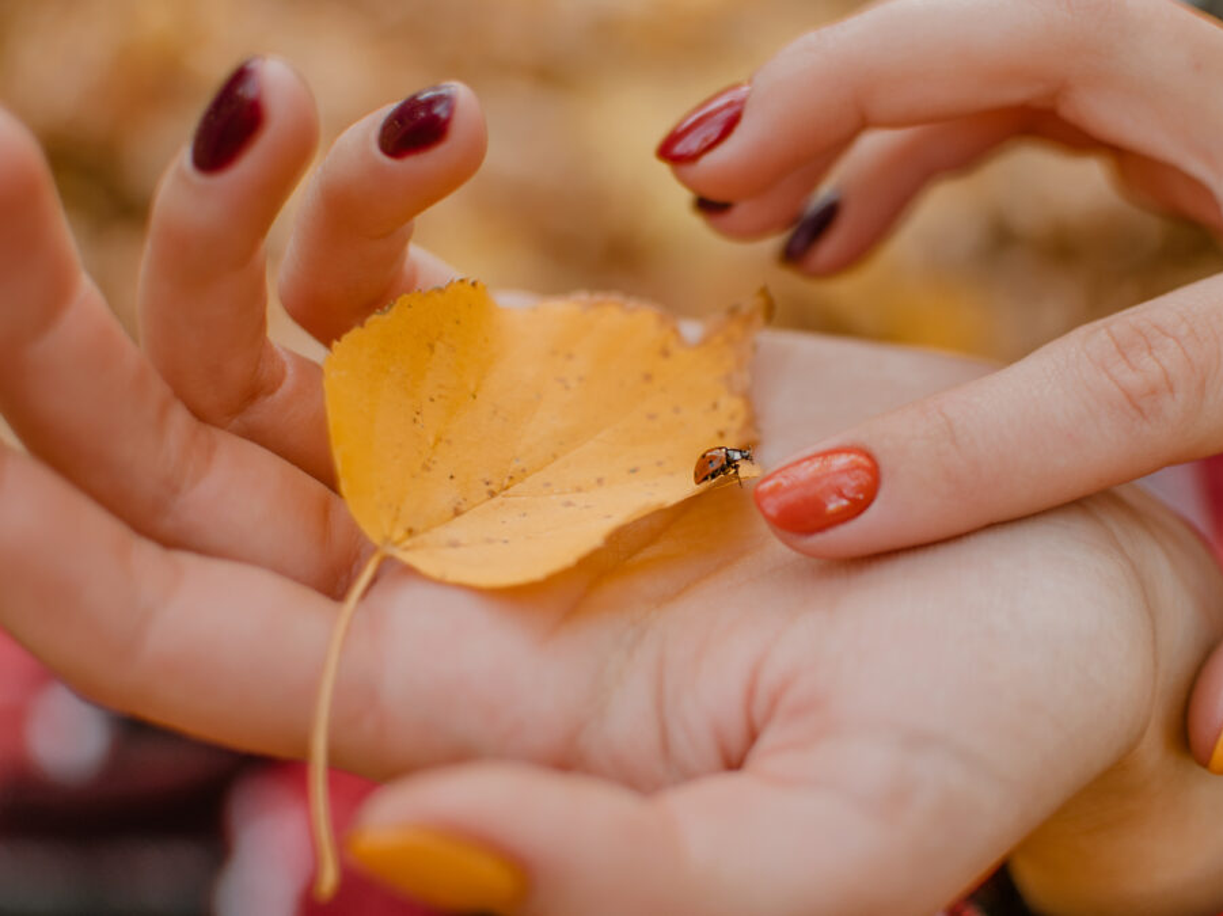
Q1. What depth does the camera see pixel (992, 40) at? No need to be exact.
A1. The camera is 23 centimeters from pixel (992, 40).

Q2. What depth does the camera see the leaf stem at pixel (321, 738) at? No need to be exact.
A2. The camera is 16 centimeters from the leaf stem at pixel (321, 738).

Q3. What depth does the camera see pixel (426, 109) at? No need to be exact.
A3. The camera is 19 centimeters from pixel (426, 109).

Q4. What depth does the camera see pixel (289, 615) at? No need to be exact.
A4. The camera is 17 centimeters from pixel (289, 615).

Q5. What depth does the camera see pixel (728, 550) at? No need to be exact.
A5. The camera is 21 centimeters from pixel (728, 550).

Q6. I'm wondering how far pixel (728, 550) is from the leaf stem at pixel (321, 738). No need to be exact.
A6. Roughly 7 centimeters.

